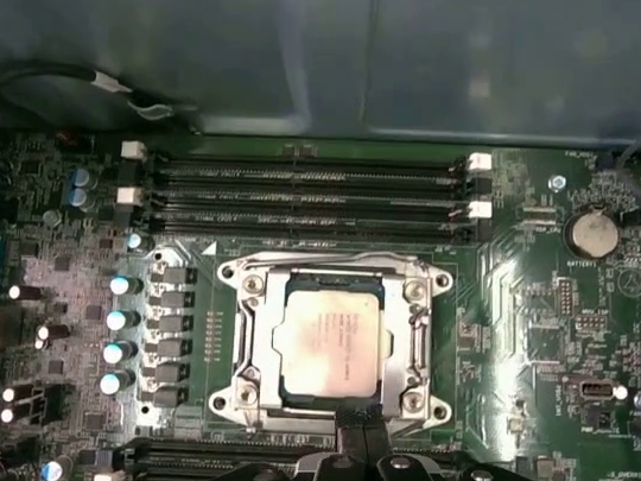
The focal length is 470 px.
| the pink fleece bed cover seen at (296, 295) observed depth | No pink fleece bed cover in view |
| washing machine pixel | No washing machine in view |
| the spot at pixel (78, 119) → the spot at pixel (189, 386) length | 12.6 centimeters |
